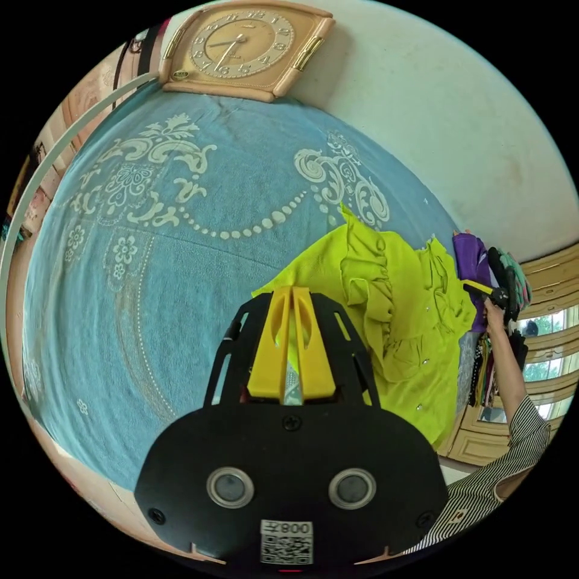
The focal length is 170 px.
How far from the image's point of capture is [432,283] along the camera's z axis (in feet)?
1.08

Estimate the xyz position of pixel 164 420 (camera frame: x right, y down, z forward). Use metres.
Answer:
(-0.146, 0.144, 0.128)

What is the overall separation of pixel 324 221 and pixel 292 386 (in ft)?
0.78

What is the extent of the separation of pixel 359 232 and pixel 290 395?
0.25 meters

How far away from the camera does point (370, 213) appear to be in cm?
29.2

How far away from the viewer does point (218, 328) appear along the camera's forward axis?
0.565ft

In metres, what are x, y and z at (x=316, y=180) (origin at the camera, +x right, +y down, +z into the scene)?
(0.043, -0.198, 0.252)

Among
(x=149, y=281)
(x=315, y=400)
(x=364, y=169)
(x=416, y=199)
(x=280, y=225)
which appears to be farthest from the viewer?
(x=416, y=199)

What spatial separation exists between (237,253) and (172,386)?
0.557ft

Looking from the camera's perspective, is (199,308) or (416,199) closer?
(199,308)

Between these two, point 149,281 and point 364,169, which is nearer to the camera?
point 149,281

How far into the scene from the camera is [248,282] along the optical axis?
0.628 ft

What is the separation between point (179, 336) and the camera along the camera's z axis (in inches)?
6.13

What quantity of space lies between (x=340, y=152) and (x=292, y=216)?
0.24 m

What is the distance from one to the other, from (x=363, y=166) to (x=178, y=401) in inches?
21.37

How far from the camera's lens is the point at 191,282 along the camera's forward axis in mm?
168

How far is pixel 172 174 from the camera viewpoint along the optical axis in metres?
0.17

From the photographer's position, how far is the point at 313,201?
242 mm

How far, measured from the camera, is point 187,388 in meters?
0.15

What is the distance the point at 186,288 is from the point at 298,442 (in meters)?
0.18

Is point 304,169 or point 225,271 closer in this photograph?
point 225,271

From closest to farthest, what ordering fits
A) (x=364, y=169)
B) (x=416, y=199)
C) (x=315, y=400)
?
(x=315, y=400) → (x=364, y=169) → (x=416, y=199)

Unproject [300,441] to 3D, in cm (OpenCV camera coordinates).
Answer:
(0.3, 4.6, 4.2)
